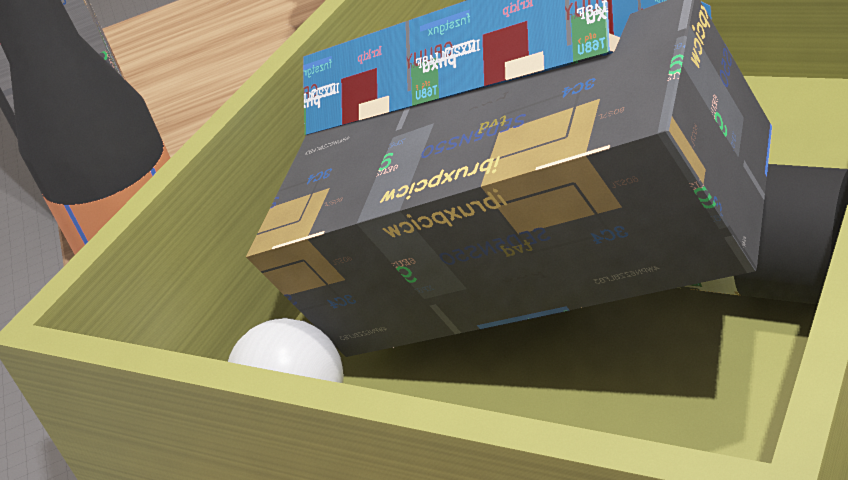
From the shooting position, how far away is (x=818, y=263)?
0.469 metres

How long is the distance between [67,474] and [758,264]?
1.338 metres

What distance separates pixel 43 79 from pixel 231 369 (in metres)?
0.177

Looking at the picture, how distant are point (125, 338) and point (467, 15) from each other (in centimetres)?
19.8

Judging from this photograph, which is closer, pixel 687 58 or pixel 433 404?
pixel 433 404

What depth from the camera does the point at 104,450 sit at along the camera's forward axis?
1.463 feet

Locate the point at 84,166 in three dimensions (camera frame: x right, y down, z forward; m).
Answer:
(-0.148, -0.032, 0.492)

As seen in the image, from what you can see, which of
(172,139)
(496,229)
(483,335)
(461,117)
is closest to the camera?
(496,229)

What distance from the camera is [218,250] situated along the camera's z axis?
524 mm

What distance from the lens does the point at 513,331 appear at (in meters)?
0.538

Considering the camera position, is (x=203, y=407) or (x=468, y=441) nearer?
(x=468, y=441)

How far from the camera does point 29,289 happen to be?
200.3cm

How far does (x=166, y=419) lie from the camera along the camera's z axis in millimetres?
406

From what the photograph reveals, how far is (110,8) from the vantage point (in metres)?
2.959

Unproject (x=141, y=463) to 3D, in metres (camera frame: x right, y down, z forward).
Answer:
(-0.110, 0.087, 0.439)

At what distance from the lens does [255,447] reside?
0.391 m

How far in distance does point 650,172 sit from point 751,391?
0.443 ft
